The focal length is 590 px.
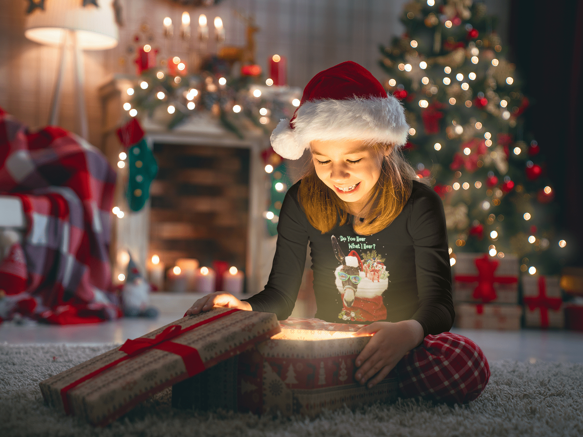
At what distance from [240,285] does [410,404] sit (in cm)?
198

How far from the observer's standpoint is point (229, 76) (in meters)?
2.90

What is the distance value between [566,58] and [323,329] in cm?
289

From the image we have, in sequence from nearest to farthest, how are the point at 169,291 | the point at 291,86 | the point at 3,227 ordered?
the point at 3,227 → the point at 169,291 → the point at 291,86

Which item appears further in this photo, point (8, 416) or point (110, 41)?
point (110, 41)

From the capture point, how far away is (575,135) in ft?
10.3

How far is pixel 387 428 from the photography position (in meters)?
0.86

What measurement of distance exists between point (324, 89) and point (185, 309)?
1857mm

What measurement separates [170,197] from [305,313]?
1095 mm

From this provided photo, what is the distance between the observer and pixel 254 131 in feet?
9.63

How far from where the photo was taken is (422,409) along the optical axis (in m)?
0.97

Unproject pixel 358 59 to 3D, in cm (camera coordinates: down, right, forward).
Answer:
(-98, 41, 364)

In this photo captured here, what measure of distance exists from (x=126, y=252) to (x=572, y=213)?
230 centimetres

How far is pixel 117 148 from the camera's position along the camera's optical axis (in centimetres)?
286

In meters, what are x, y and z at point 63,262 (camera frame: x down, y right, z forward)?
(0.18, -0.91, 2.33)

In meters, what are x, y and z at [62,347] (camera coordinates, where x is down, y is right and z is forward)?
(0.34, -0.60, 1.53)

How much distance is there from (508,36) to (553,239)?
4.50 ft

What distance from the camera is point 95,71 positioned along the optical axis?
315 cm

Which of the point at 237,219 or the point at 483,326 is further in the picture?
the point at 237,219

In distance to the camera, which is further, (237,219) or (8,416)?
(237,219)

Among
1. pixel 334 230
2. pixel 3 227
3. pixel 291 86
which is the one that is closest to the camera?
pixel 334 230

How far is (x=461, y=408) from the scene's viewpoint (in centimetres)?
99

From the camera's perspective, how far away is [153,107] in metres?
2.71
